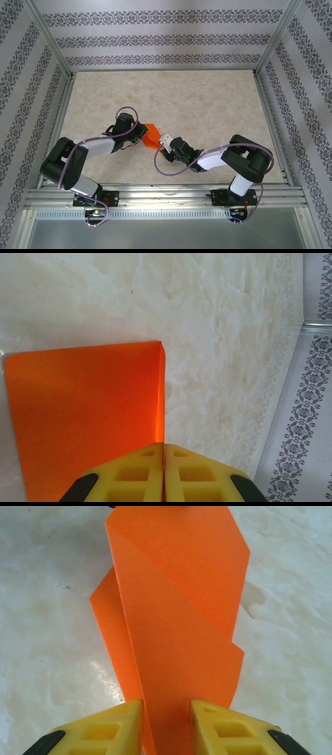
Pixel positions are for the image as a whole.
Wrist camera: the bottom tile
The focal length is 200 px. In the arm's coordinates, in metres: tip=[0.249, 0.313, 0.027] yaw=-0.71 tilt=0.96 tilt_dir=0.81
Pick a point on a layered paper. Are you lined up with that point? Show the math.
Layered paper: pixel (176, 620)
Spot straight below the gripper: (167, 709)
Error right in the picture ≈ 0.003 m
Error up in the picture ≈ 0.035 m
Picture right, in the arm's axes = (cos(yaw), sin(yaw)) = (cos(-0.71), sin(-0.71)) = (0.758, -0.652)
Picture up, in the arm's axes = (-sin(yaw), cos(yaw)) = (0.652, 0.758)
Move = error right × picture right + error up × picture up = 0.003 × (0.758, -0.652) + 0.035 × (0.652, 0.758) = (0.025, 0.025) m
Goal = tip + move = (0.249, 0.313) + (0.025, 0.025) = (0.274, 0.338) m
Length of the move = √(0.025² + 0.025²) = 0.035 m
Lined up (within 0.02 m)? 0.035 ≥ 0.02, so no
